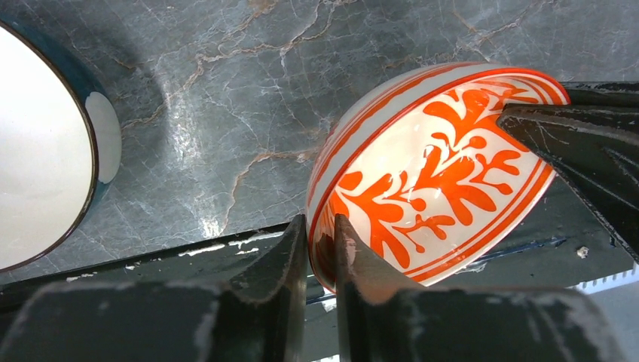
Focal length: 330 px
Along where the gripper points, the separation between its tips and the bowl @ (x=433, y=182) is 2.6 cm.
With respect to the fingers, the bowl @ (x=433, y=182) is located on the right.
